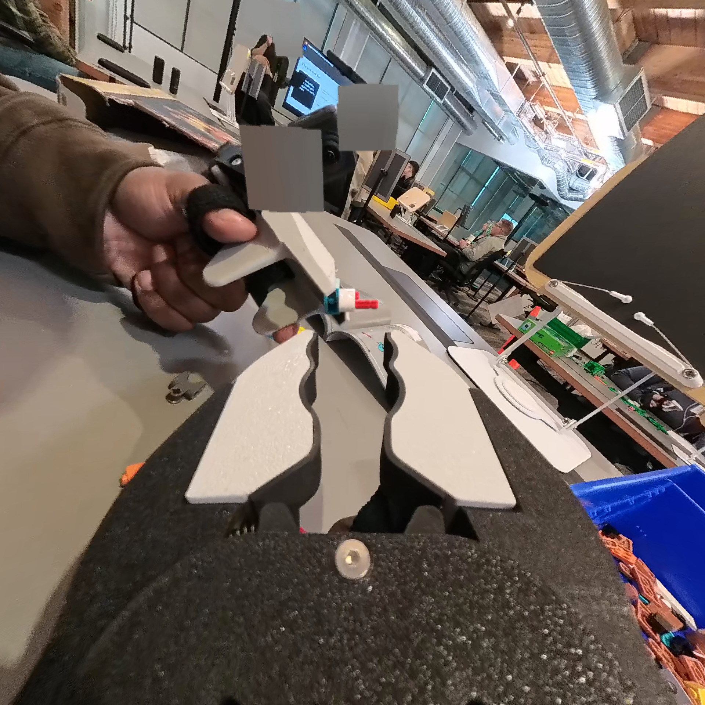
- Say whether point column 349, row 360 is located less than 55 cm from the camera that shot this.
= Yes
- How do point column 157, row 122 and point column 548, row 3 compare, which is closer to the camera?
= point column 157, row 122
- Along the viewing direction, how far away is point column 235, row 39? In cm, please. Digits only.
= 456.9
- Depth-wise, which is further back, point column 123, row 123 or point column 113, row 293?
= point column 123, row 123
- Find the depth of point column 132, row 70. In cm, please. Digits only.
= 150.7
- What is the true 3D distance from point column 548, row 3 to point column 157, row 122? In cm, please. Digits only.
= 378.0
- I'm wondering how far point column 132, row 70 is from point column 349, row 360. In cm, please. Digits only.
= 217.7
- How far is point column 113, row 293 located from point column 123, row 123? In cm, please. Digits only.
= 32.9
